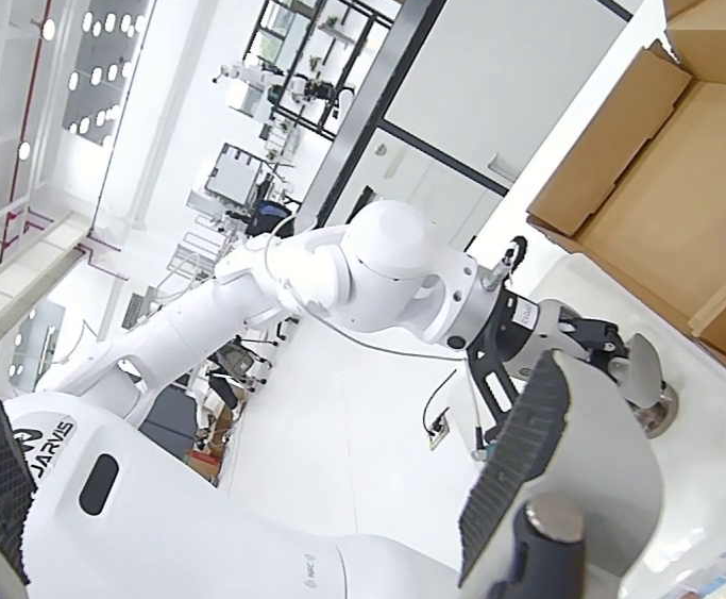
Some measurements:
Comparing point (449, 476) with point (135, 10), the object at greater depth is point (135, 10).
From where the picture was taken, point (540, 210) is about 0.67 metres away.
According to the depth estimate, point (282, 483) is 3.76 metres from the camera.
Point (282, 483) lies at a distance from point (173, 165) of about 4.57 metres.
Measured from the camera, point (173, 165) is 6.53 metres away.
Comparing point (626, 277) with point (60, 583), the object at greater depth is point (626, 277).
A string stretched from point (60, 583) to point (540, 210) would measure 0.64 metres.
